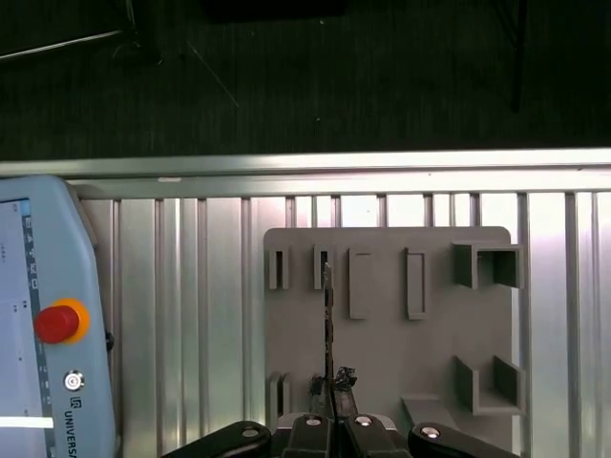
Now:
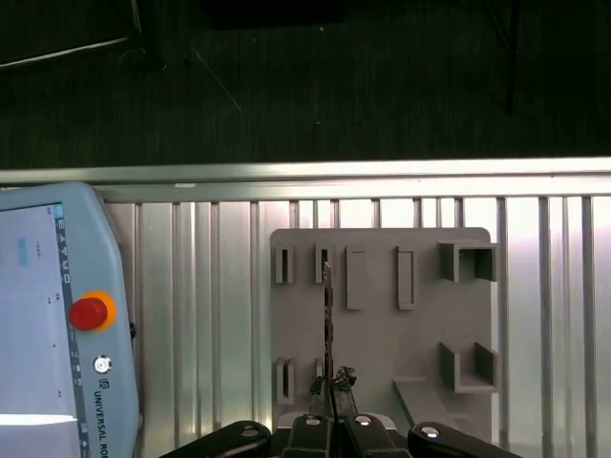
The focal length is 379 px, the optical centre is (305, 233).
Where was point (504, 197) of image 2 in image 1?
[526, 193]
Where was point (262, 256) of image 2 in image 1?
[254, 258]
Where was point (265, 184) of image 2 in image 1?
[259, 178]
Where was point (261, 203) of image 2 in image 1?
[253, 200]
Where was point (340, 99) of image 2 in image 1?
[341, 95]
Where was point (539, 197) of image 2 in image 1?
[566, 192]
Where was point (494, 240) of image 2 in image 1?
[514, 241]
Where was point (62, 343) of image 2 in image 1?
[29, 357]
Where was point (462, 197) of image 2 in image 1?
[479, 193]
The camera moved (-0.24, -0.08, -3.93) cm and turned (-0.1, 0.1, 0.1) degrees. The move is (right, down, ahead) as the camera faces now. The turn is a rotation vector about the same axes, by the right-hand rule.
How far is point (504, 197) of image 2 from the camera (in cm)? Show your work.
Match in image 1: (526, 193)
Lens distortion: small
Without the rotation = (526, 193) rotated by (0.1, -0.1, -0.1) degrees = (525, 192)
Parallax in x = 525 − 504 = 21 px
Pixels from centre = 525 − 305 = 220 px
Depth = (focal length × move right − pixels from centre × move ahead) / parallax = (379 × (-0.24) − 220 × (-3.93)) / 21 = (-90.96 − (-864.6)) / 21 = 773.64 / 21 = 36.8 cm
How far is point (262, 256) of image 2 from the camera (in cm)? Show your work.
Match in image 1: (254, 258)
Lens distortion: small
Without the rotation = (254, 258) rotated by (0.1, -0.1, -0.1) degrees = (253, 257)
Parallax in x = 253 − 262 = -9 px, too small to triangulate
Estimated depth ≈ 37.2 cm
